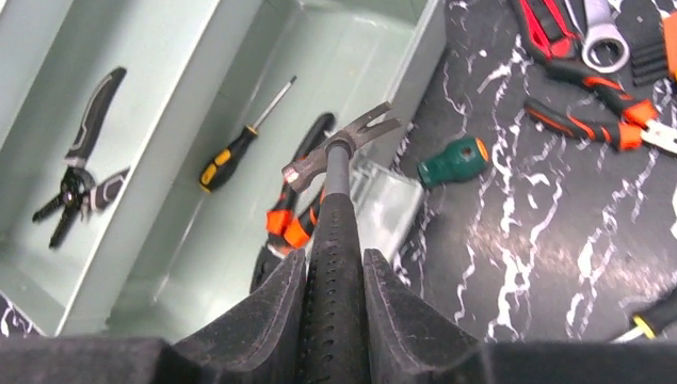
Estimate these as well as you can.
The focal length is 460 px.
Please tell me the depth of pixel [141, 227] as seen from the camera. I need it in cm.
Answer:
37.8
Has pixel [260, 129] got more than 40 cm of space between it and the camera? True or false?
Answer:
true
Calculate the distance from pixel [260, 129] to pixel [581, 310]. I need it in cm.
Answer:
35.6
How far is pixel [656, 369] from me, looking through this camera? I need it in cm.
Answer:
3.2
